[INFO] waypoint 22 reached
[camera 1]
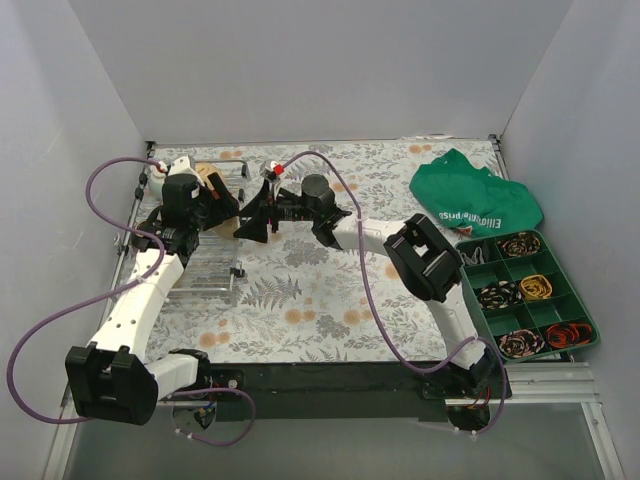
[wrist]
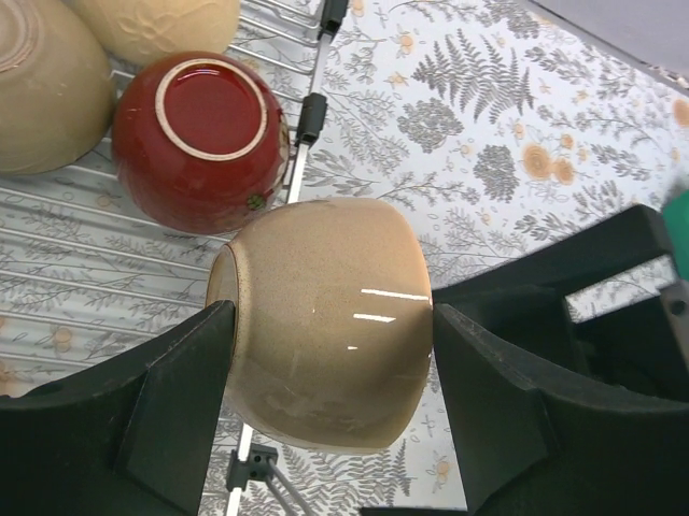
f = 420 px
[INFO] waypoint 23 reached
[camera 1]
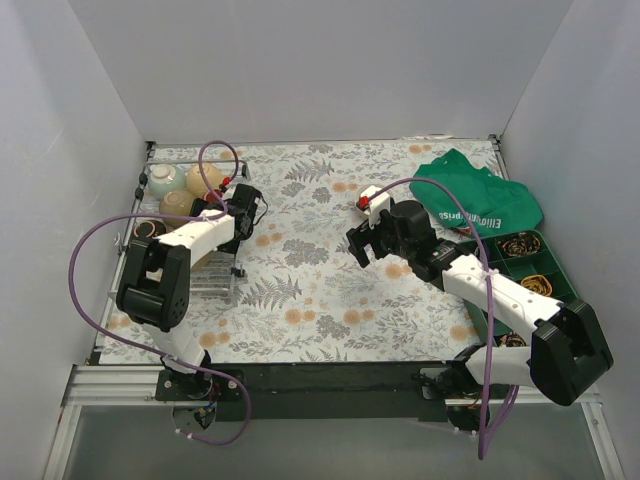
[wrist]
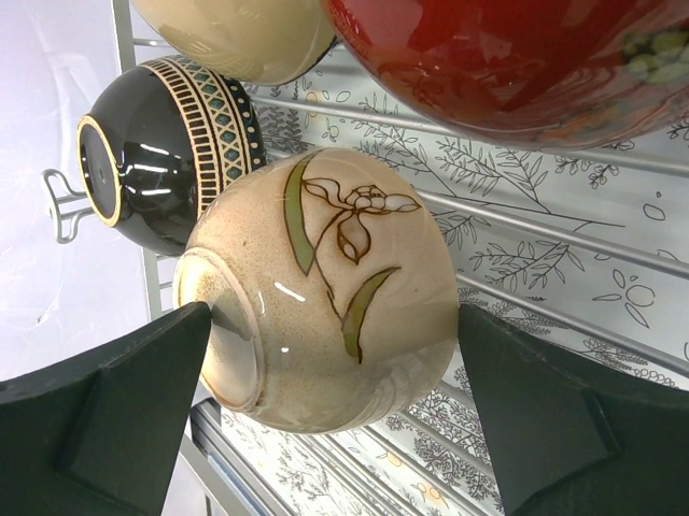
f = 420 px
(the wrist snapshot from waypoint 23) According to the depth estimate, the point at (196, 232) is 14.3 cm from the camera.
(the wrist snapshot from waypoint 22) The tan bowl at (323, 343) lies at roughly 13.7 cm from the camera.
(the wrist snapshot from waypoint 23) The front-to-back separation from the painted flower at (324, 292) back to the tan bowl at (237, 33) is 2.5 cm.
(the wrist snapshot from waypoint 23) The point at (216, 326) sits 13.7 cm from the camera.
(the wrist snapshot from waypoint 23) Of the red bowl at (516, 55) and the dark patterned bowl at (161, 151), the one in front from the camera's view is the red bowl.
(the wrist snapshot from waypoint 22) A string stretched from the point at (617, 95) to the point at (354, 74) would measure 36.4 cm.
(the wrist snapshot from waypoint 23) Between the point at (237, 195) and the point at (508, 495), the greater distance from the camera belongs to the point at (237, 195).
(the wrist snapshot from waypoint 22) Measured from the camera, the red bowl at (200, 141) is 22.6 cm away.
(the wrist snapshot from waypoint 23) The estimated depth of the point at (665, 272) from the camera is 13.7 cm.
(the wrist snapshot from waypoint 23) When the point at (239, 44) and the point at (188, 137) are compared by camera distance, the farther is the point at (188, 137).
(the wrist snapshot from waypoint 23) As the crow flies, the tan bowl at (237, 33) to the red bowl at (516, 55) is 10.8 cm.
